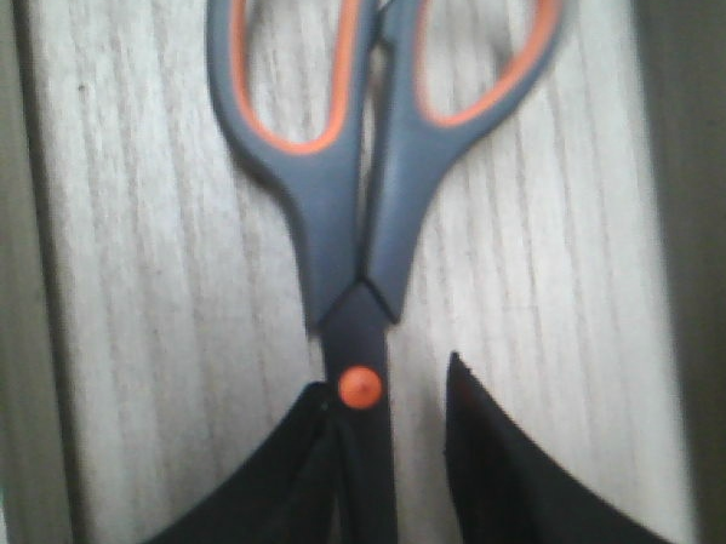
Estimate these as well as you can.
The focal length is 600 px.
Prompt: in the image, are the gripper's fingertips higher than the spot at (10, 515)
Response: yes

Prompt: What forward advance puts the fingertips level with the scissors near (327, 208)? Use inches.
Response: 1.7 in

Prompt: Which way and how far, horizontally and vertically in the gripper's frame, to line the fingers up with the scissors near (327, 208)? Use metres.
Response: 0.017 m to the left and 0.032 m up

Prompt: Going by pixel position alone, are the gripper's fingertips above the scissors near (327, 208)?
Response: no

